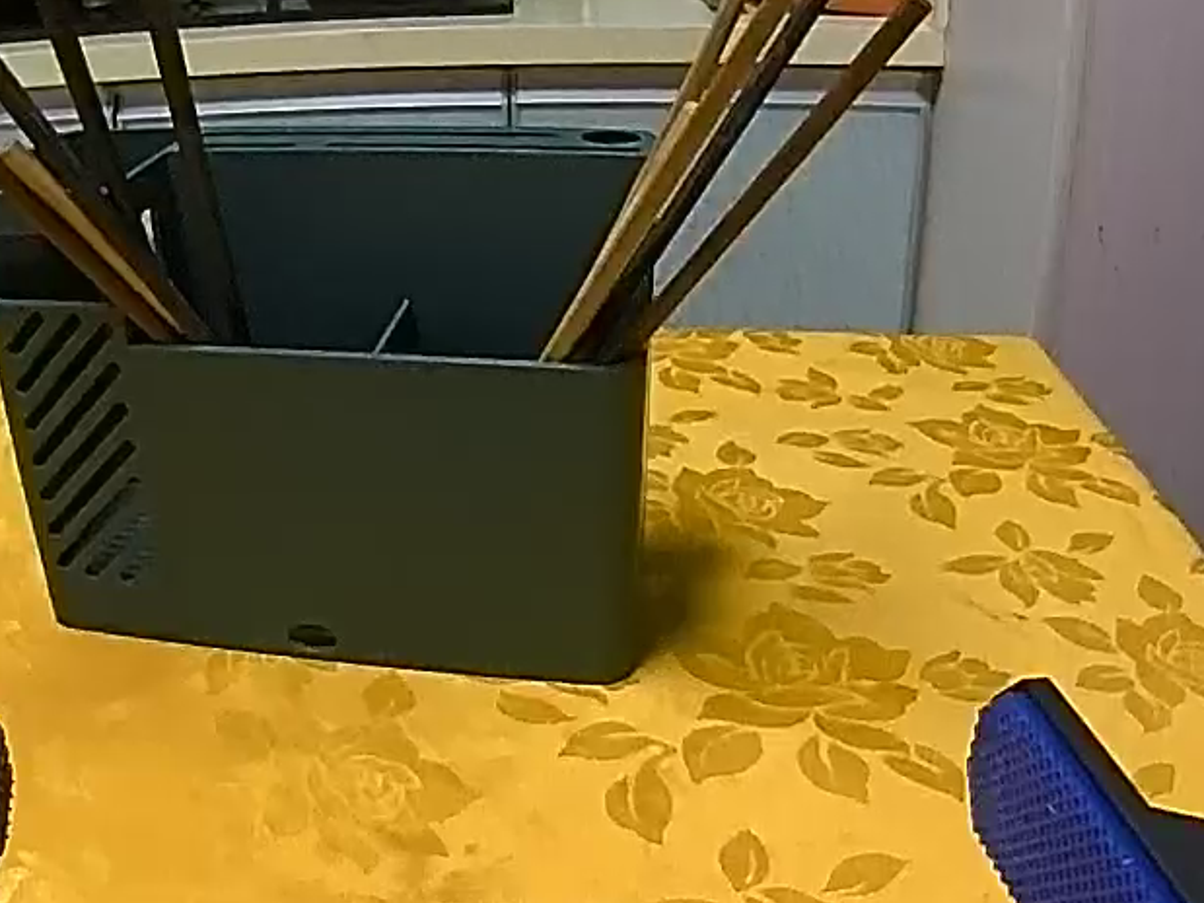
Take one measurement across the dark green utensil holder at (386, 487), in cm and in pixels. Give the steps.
Actual span ≈ 17.3 cm
Opposite edges: (304, 654), (308, 131)
Span in pixels = √((308 − 304)² + (654 − 131)²) = 523 px
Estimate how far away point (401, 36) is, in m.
1.017
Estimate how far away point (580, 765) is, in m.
0.343
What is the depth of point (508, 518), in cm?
35.6
